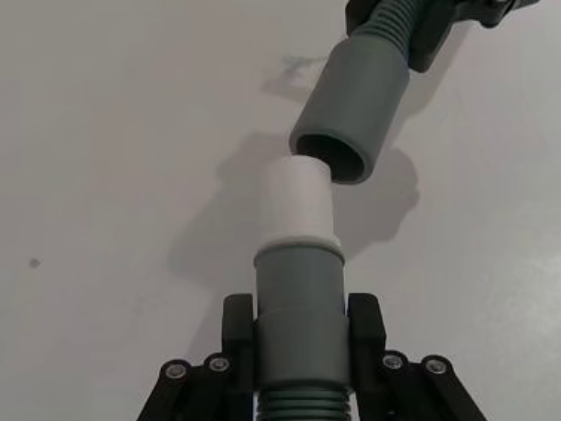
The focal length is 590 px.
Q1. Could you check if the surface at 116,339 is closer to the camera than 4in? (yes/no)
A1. no

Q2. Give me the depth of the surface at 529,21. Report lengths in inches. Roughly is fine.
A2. Looks like 13in.

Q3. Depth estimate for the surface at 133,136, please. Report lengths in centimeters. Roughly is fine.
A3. Depth: 31cm.

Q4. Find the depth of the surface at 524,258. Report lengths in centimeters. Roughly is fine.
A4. It's about 26cm away.

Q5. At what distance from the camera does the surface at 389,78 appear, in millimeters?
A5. The surface at 389,78 sits about 185mm away.

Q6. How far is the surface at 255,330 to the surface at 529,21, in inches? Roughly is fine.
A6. Close to 10in.

